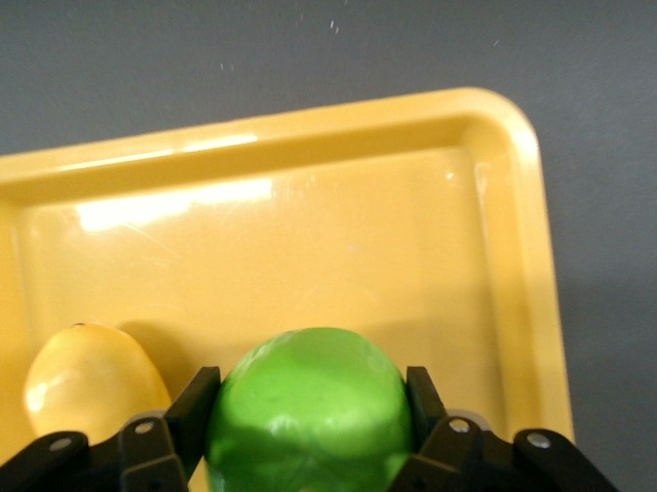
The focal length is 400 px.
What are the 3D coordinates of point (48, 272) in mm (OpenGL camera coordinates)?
(-175, -15, -243)

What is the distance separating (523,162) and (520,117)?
0.023 m

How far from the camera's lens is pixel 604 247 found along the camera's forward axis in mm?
231

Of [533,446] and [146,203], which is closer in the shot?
[533,446]

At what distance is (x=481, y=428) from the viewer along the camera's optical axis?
0.109m

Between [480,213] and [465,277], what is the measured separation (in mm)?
38

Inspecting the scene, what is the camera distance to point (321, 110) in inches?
8.02

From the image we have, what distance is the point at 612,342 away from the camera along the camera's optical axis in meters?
0.232

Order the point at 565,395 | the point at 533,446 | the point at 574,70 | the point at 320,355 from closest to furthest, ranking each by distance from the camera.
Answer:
the point at 533,446 < the point at 320,355 < the point at 565,395 < the point at 574,70

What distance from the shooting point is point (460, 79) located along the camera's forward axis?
232mm

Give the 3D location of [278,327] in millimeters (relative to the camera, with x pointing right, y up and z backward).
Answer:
(-31, -48, -237)

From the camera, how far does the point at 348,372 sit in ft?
0.405

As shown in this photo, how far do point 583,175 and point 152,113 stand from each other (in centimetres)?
26.0

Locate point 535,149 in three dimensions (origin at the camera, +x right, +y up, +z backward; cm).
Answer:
(10.3, 5.0, -19.9)

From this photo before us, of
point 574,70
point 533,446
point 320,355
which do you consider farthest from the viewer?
point 574,70

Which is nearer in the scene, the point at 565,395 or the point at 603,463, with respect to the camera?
the point at 565,395

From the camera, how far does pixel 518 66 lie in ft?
0.755

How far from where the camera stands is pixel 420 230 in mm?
232

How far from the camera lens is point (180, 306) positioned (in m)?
0.240

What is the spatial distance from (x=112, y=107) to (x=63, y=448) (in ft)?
0.682

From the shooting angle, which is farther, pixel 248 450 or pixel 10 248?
pixel 10 248

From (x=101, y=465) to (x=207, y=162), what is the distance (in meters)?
0.156

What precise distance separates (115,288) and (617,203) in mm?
304
